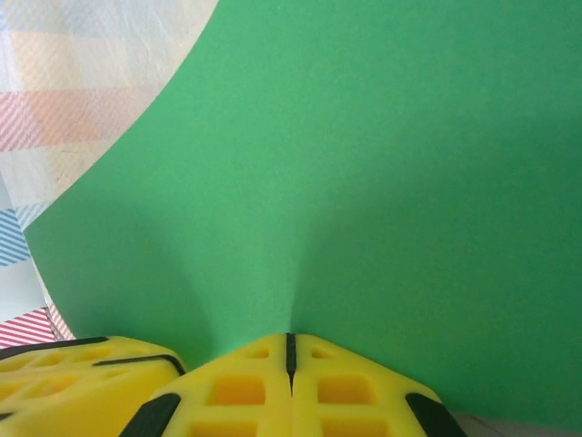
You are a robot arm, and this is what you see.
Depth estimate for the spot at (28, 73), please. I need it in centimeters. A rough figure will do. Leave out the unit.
23
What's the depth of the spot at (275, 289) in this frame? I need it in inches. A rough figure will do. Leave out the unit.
3
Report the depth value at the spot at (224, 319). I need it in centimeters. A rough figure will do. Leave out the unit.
11
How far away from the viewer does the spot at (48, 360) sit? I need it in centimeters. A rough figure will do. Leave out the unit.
11
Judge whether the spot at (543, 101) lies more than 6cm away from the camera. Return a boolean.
False
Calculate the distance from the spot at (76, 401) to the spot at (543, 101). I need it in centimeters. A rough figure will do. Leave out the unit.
10
